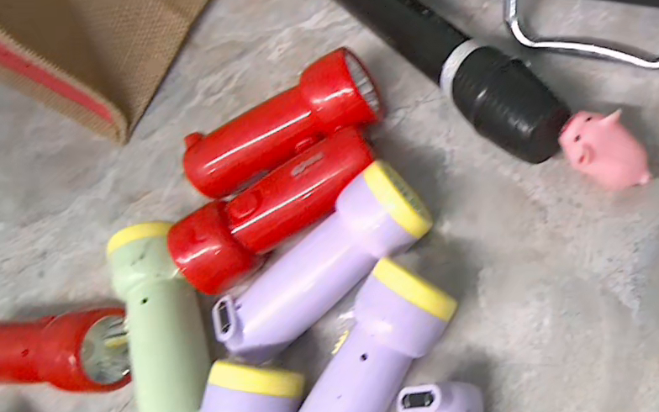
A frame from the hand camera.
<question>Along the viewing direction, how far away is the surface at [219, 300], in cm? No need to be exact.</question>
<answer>Roughly 35 cm from the viewpoint.</answer>
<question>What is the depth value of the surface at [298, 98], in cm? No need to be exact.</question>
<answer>Looks like 36 cm.</answer>
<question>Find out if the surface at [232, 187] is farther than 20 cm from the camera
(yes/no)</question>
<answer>yes</answer>
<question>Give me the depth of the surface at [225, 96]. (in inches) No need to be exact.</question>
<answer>The depth is 17 in.</answer>
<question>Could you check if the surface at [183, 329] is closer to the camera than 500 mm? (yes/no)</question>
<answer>yes</answer>
